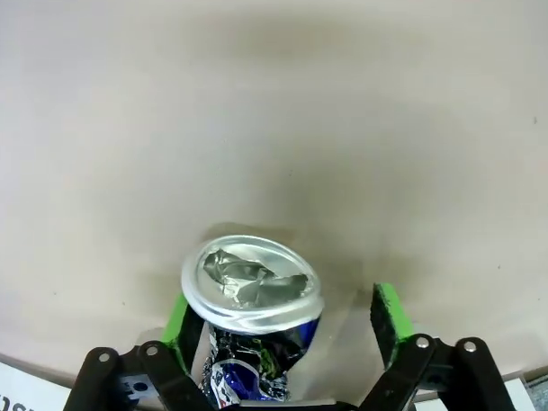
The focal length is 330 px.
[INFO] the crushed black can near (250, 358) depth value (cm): 12.3
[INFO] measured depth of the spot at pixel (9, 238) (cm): 14.5
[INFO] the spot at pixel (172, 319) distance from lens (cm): 12.1
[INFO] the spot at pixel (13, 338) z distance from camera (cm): 17.0
